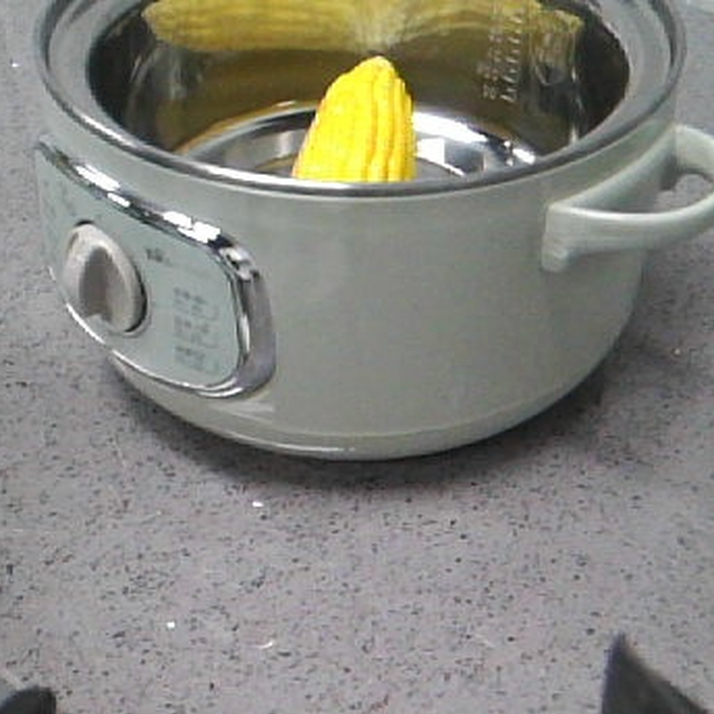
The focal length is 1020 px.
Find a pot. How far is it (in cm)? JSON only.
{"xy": [385, 310], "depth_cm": 33.4}
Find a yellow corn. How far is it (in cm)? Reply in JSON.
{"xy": [360, 125], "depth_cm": 41.8}
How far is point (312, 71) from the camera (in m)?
0.487
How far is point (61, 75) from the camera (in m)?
0.361
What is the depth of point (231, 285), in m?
0.326
